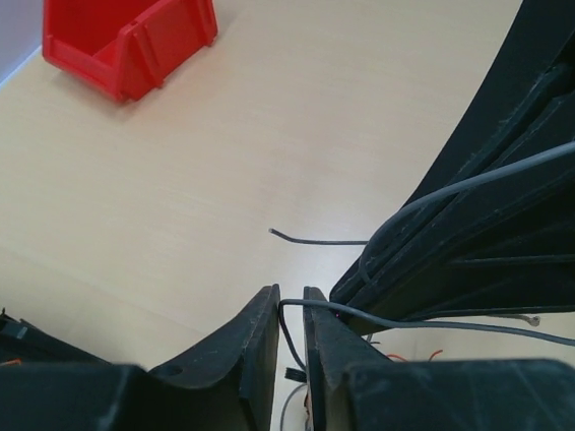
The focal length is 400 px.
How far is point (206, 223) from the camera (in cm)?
37.6
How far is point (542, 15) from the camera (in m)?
0.09
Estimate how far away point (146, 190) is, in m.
0.39
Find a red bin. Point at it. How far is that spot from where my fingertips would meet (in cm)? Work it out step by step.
Where the fingertips would meet: at (290, 293), depth ≈ 14.9 cm
Red bin: at (119, 45), depth ≈ 38.9 cm
Forward = object depth - fingertip depth = 38.9 - 14.9 = 24.0 cm
Right of the fingertips ≈ -17.9 cm
Down from the fingertips ≈ -21.8 cm
Distance = sqrt(forward^2 + right^2 + down^2) = sqrt(24.0^2 + (-17.9)^2 + (-21.8)^2) = 37.0 cm
